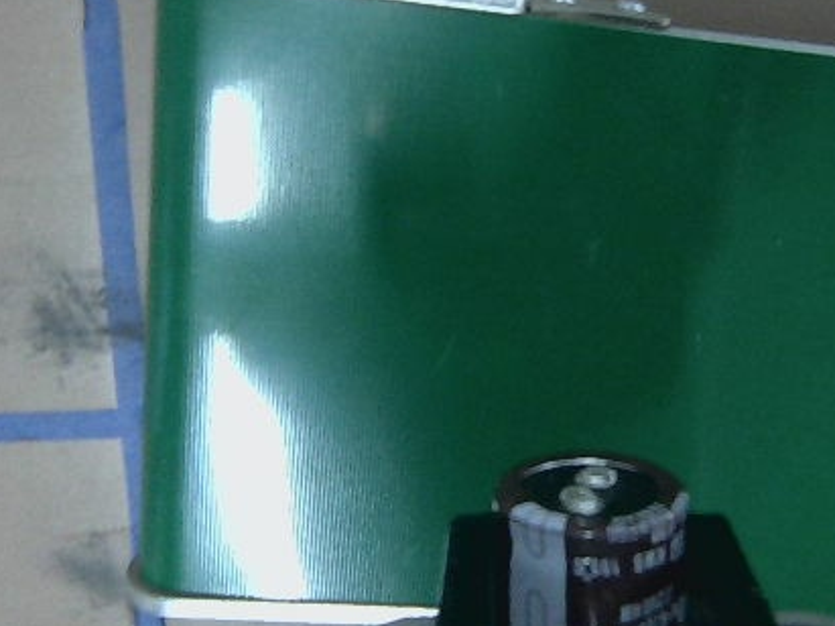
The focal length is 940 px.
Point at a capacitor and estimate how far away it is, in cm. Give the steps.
Location: (594, 568)
Edges: (506, 587), (683, 587)
Size in the image = 683 - 506 = 177 px
True size: about 2.7 cm
Distance from the camera = focal length * true size / size in the image = 940 * 2.7 / 177 = 14.3 cm
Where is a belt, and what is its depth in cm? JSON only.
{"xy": [671, 255], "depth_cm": 22.4}
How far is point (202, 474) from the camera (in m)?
0.226
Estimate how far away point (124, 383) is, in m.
0.296
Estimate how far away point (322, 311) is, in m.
0.220
